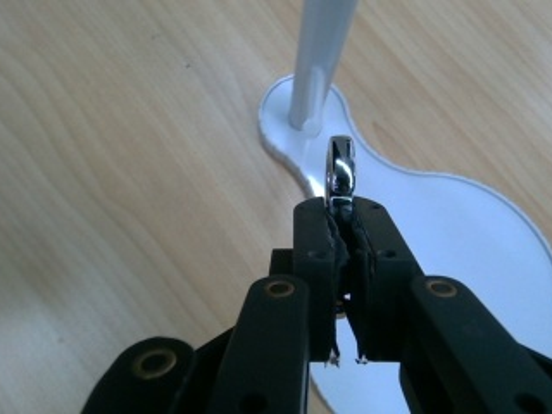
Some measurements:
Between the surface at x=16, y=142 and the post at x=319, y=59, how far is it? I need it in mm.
That's roughly 206 millimeters.
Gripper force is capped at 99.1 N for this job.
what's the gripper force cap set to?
99.1 N
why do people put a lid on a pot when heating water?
A lid traps heat and steam, so the water boils faster.
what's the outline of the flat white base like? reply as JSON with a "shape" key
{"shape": "irregular, with smooth curved edges"}
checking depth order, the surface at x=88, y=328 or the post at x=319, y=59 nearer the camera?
Going with the post at x=319, y=59.
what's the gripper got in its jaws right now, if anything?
It's holding a small, shiny, silver metal piece with a rounded end.
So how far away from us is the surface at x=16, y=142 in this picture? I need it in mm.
It's 252 millimeters away.
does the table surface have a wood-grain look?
Yes, the surface has a light wood-grain pattern.
